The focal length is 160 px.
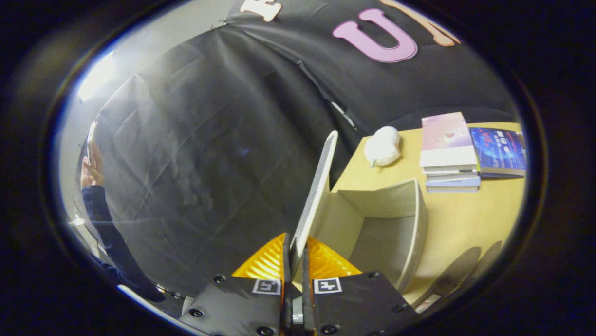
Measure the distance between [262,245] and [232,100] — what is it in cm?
81.0

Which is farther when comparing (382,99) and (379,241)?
(382,99)

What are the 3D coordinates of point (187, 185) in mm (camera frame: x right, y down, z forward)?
(-463, 77, 553)

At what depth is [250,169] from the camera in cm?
68.0

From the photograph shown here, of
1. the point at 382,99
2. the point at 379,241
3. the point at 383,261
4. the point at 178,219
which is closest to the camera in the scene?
the point at 383,261

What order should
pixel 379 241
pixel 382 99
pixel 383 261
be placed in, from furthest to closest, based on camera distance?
pixel 382 99 > pixel 379 241 > pixel 383 261

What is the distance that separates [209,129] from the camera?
23.29 inches

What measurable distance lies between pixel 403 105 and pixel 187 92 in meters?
1.03

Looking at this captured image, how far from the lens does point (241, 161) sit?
0.66 metres

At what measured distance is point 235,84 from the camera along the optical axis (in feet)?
2.06

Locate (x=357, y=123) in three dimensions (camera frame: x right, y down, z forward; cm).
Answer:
(35.8, -31.2, 88.3)

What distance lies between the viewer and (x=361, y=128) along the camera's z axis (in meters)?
0.90

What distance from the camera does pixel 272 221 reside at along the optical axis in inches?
28.80

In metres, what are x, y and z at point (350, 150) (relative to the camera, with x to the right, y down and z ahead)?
(0.322, -0.125, 0.935)

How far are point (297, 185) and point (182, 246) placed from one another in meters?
0.69

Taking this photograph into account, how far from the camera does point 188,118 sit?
54.1cm

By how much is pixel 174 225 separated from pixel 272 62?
1064 mm

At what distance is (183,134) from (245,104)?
12.50 inches

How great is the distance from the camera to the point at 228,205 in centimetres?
63.6

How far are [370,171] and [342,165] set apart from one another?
12.41 inches

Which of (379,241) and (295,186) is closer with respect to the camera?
(379,241)

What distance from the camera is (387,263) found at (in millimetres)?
253

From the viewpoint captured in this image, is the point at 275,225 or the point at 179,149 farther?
the point at 275,225
